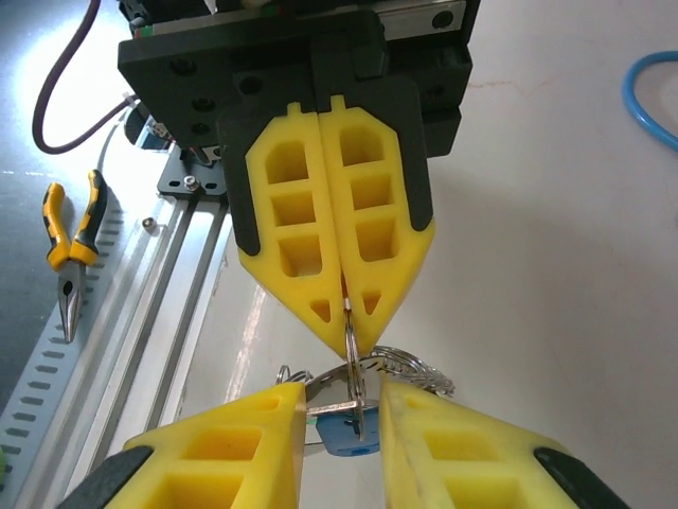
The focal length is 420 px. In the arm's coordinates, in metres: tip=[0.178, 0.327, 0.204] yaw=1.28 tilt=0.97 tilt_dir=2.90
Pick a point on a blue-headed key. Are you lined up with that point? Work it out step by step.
Blue-headed key: at (345, 434)
Spot straight below the gripper: (348, 417)
Error right in the picture ~ -0.001 m
Error up in the picture ~ -0.004 m
Picture right, in the arm's axes = (cos(yaw), sin(yaw)) = (cos(1.28), sin(1.28)) = (0.287, 0.958)
Picture up, in the arm's axes = (-sin(yaw), cos(yaw)) = (-0.958, 0.287)
Move = error right * picture right + error up * picture up = -0.001 * (0.287, 0.958) + (-0.004) * (-0.958, 0.287) = (0.004, -0.002) m
Goal = tip + move = (0.178, 0.327) + (0.004, -0.002) = (0.182, 0.325) m
Length of the move = sqrt(0.004**2 + (-0.002)**2) = 0.004 m
Lined up (within 0.02 m)? 0.004 < 0.02, so yes
